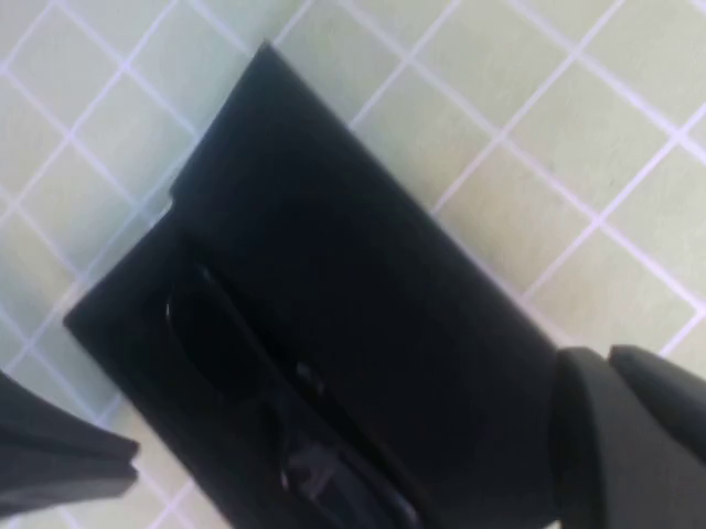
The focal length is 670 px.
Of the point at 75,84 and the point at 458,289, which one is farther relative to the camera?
the point at 75,84

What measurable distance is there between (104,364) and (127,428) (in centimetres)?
4.8

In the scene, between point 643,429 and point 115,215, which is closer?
point 643,429

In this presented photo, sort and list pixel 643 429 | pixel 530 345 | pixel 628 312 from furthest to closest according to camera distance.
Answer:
pixel 628 312, pixel 530 345, pixel 643 429

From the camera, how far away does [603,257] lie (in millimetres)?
251

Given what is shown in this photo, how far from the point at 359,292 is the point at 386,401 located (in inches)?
1.47

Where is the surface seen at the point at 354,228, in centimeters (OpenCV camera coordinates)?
(0.1, -1.6, 21.9)

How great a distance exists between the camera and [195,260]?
24.6cm

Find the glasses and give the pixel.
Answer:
(255, 376)

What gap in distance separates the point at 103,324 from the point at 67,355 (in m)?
0.05

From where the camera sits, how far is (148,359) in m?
0.25

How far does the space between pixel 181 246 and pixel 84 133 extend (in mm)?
92

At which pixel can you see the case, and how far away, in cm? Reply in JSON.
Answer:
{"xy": [364, 254], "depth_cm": 21.8}

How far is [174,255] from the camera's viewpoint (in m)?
0.25

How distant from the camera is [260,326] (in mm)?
238

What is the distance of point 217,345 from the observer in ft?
0.81

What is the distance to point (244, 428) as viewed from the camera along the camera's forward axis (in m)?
0.24

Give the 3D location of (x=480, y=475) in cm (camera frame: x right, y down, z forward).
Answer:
(4.0, 6.1, 20.9)

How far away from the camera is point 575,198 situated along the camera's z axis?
0.25m
